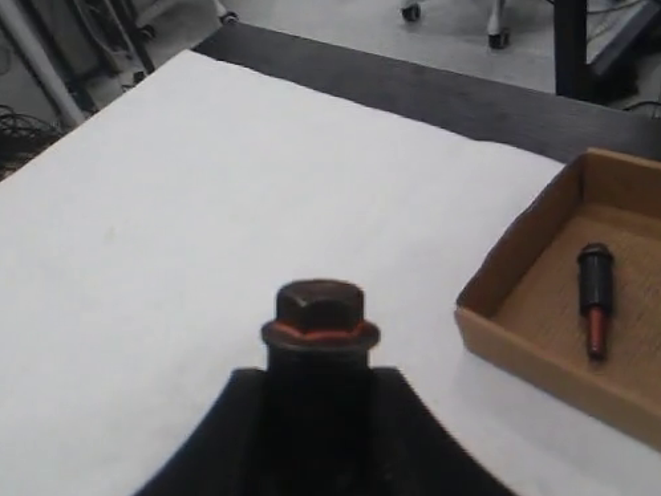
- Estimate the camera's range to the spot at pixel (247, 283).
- 488 millimetres
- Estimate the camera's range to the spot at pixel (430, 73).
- 612 millimetres
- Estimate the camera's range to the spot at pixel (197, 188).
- 585 millimetres
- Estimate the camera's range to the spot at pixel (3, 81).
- 2595 millimetres
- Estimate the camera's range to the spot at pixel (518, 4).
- 1985 millimetres
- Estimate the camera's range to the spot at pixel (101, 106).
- 2255 millimetres
